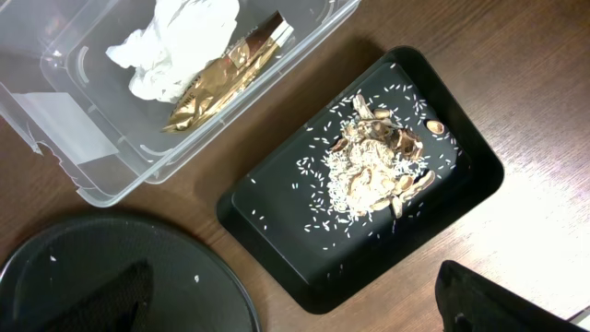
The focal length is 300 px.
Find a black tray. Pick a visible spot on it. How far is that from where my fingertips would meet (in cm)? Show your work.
Where the fingertips would meet: at (291, 275), depth: about 9.5 cm
Black tray: at (323, 263), depth: about 38.2 cm
Forward = object depth - fingertip depth = 38.2 - 9.5 = 28.7 cm
Right of the fingertips: about 3.9 cm
Down from the fingertips: about 9.1 cm
Distance = sqrt(forward^2 + right^2 + down^2) = sqrt(28.7^2 + 3.9^2 + 9.1^2) = 30.4 cm
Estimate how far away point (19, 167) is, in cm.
37.3
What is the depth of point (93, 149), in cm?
29.9
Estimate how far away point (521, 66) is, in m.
0.33
